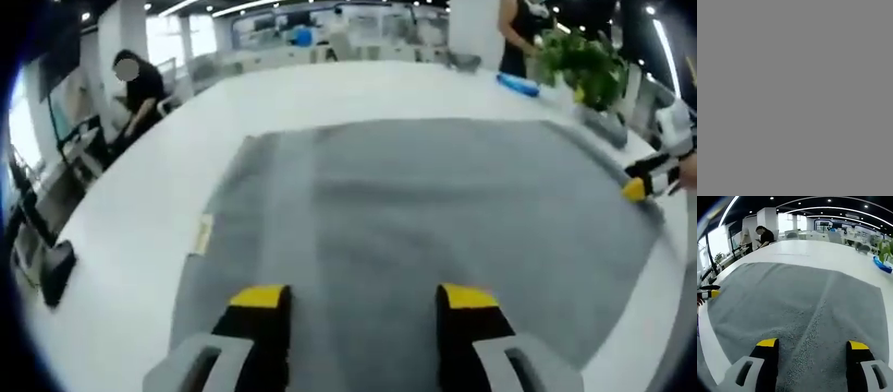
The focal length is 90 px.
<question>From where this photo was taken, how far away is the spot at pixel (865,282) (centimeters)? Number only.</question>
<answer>20.2</answer>
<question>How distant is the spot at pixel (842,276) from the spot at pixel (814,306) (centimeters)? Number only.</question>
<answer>14.6</answer>
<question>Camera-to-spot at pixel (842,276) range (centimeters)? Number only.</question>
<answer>23.1</answer>
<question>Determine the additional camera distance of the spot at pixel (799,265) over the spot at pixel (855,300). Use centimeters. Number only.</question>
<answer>15.7</answer>
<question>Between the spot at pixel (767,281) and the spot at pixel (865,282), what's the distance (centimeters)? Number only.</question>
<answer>30.5</answer>
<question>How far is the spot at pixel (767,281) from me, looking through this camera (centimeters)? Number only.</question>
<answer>25.3</answer>
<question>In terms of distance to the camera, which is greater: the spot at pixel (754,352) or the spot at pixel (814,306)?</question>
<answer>spot at pixel (814,306)</answer>
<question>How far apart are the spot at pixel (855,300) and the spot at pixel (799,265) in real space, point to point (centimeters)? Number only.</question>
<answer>23.3</answer>
